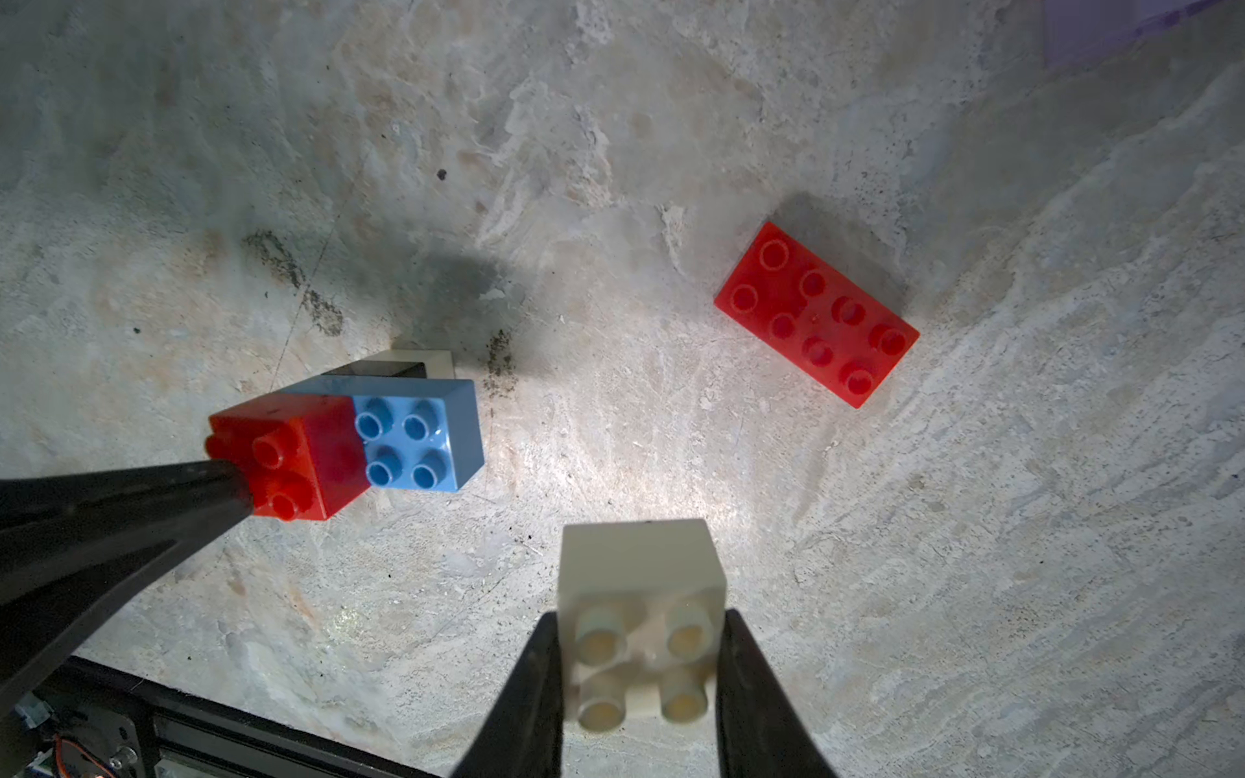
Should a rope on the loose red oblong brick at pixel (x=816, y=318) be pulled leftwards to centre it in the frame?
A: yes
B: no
A: yes
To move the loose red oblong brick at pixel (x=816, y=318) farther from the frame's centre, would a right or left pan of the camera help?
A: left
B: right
A: left
